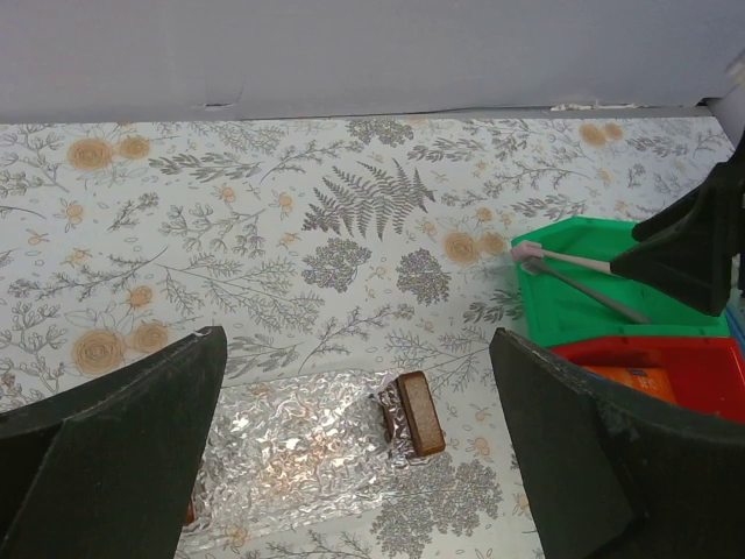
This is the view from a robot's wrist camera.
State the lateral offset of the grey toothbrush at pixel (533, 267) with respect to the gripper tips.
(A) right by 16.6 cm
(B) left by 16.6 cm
A
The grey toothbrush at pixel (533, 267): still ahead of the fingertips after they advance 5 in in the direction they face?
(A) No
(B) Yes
B
